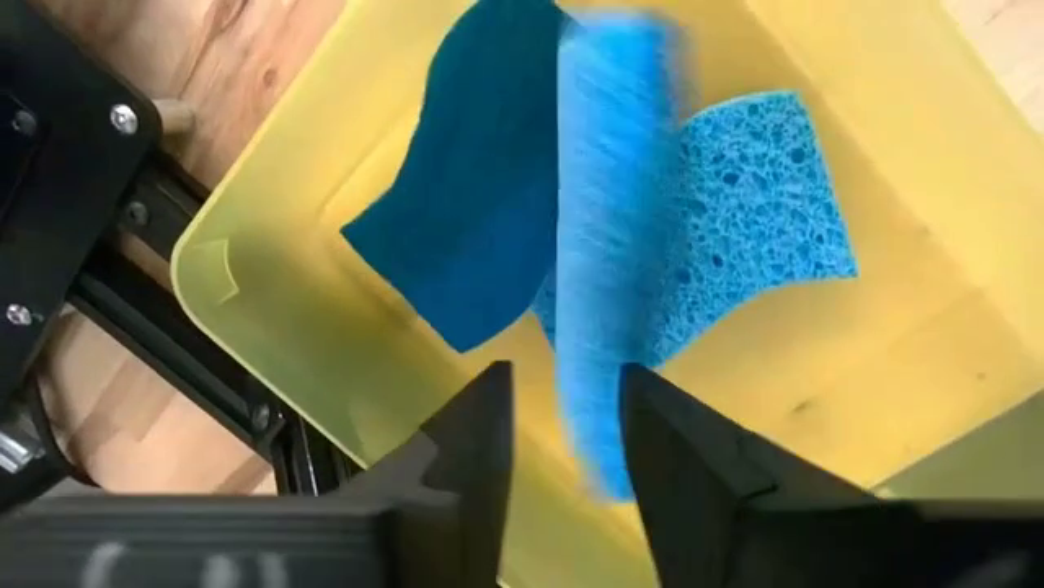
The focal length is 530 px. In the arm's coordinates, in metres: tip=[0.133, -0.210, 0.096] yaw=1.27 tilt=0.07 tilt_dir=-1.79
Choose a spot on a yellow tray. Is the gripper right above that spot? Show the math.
Yellow tray: at (865, 366)
Spot straight below the gripper: (570, 260)
Gap right in the picture ≈ 0.115 m
Gap up in the picture ≈ -0.040 m
Picture right, in the arm's axes = (cos(yaw), sin(yaw)) = (cos(1.27), sin(1.27)) = (0.296, 0.955)
Picture up, in the arm's axes = (-sin(yaw), cos(yaw)) = (-0.955, 0.296)
Move = gap right · picture right + gap up · picture up = 0.115 · (0.296, 0.955) + (-0.040) · (-0.955, 0.296) = (0.072, 0.098) m
New position = tip + move = (0.133, -0.210) + (0.072, 0.098) = (0.205, -0.112) m
Length of the move = √(0.072² + 0.098²) = 0.122 m
Lined up (within 0.02 m)? 0.122 ≥ 0.02, so no
